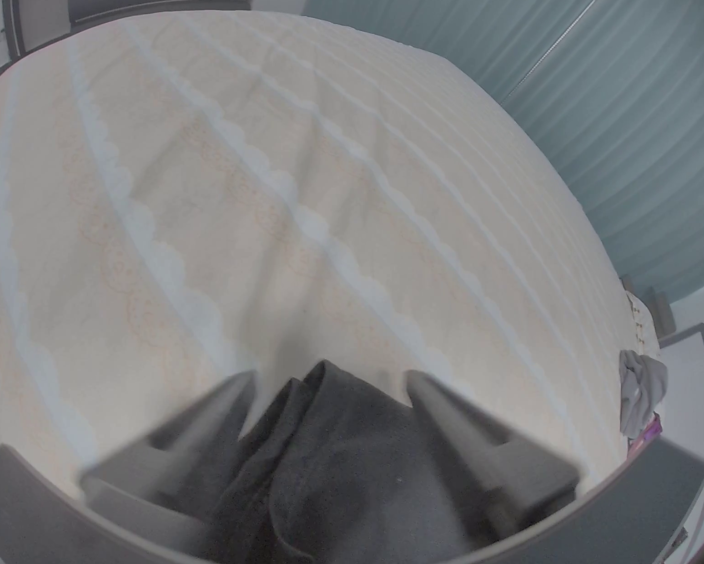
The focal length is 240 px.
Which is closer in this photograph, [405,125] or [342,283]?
[342,283]

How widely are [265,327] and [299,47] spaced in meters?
0.359

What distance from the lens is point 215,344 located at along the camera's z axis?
0.290 feet

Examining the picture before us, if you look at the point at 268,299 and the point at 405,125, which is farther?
the point at 405,125

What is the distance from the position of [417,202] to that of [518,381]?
0.558 ft

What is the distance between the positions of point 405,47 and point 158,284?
89.1cm

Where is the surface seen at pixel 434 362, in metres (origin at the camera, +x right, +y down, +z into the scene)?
(0.050, 0.049, 0.136)

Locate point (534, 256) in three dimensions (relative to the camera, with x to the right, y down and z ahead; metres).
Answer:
(0.231, -0.028, 0.257)

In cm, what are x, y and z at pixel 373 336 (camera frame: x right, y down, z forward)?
(1.1, 2.8, 12.3)

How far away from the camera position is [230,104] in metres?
0.134

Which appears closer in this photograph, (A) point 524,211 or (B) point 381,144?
(B) point 381,144

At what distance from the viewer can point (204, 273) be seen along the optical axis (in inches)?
3.74

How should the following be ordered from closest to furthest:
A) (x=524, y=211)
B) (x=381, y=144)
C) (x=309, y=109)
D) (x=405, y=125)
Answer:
(x=309, y=109) < (x=381, y=144) < (x=405, y=125) < (x=524, y=211)

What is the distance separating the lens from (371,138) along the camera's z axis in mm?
188

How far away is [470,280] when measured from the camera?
0.177 meters

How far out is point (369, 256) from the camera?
0.457 feet

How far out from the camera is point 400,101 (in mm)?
257

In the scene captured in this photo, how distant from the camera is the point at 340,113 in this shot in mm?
185

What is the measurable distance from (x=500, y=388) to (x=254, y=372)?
169 millimetres

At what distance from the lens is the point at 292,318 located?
10.7 cm

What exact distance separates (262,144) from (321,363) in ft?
0.456

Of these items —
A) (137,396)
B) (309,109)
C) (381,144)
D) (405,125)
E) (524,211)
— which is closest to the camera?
(137,396)

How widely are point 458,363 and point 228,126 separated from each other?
22.0cm
